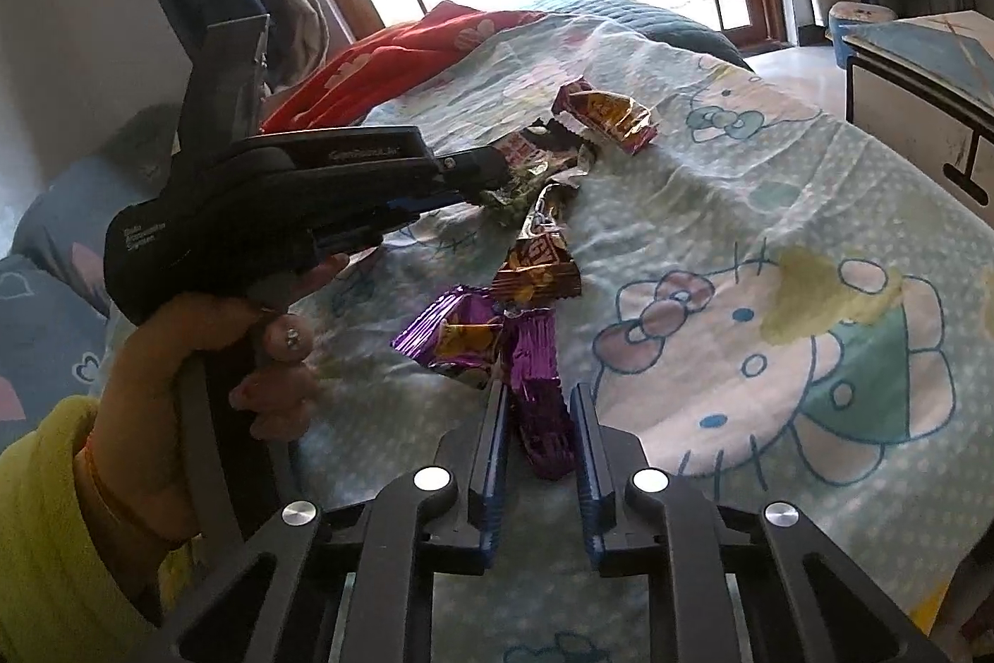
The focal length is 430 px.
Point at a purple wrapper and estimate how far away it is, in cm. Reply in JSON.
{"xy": [533, 363], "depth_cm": 11.2}
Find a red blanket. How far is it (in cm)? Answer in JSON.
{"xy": [400, 57], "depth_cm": 43.6}
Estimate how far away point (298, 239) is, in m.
0.124
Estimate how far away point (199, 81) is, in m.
0.105
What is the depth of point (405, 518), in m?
0.065
